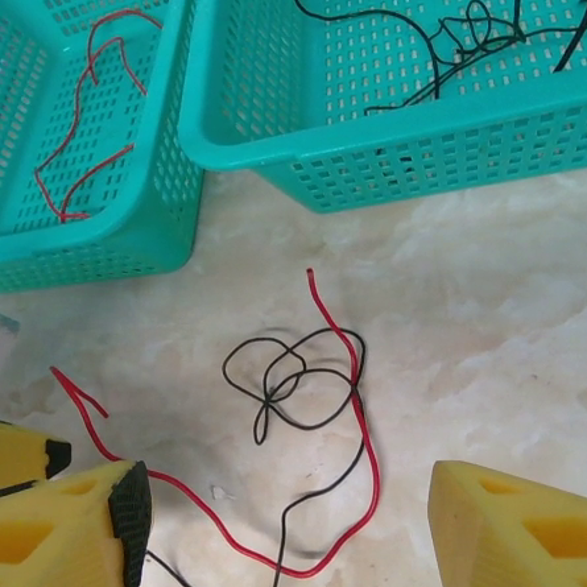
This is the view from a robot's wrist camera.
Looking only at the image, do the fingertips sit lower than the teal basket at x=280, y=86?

yes

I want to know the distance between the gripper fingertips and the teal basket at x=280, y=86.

12.0 in

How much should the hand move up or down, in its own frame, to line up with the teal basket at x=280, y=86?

up by 1.8 in

